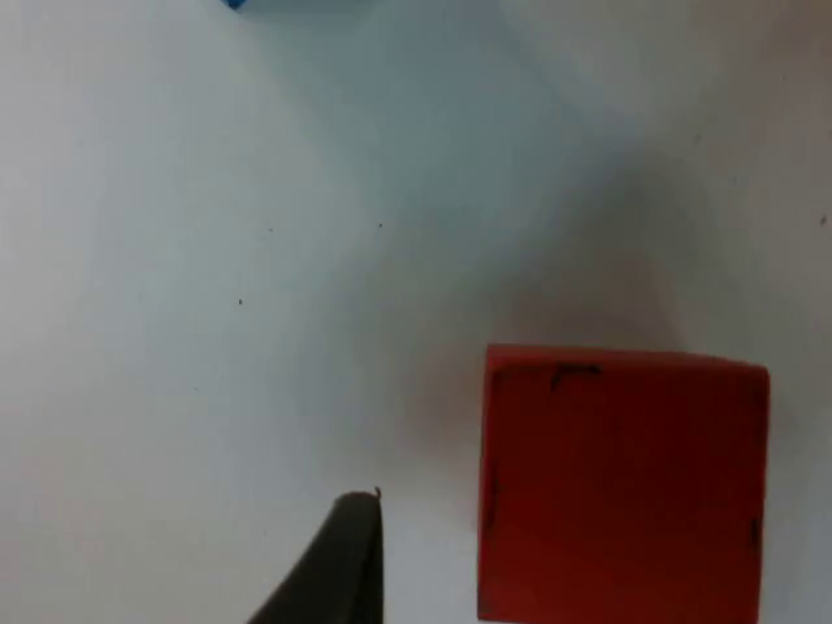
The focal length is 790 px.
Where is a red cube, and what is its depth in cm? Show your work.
Position in the image: (623, 481)
Edges: (480, 482), (763, 496)
Span in pixels = √((763 - 480)² + (496 - 482)²) = 283 px
Physical span ≈ 4.7 cm
Depth = focal length × physical span / span in pixels = 790 × 4.7 / 283 = 13.1 cm
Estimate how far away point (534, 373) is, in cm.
13.6
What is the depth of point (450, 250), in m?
0.192
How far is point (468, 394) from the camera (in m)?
0.192
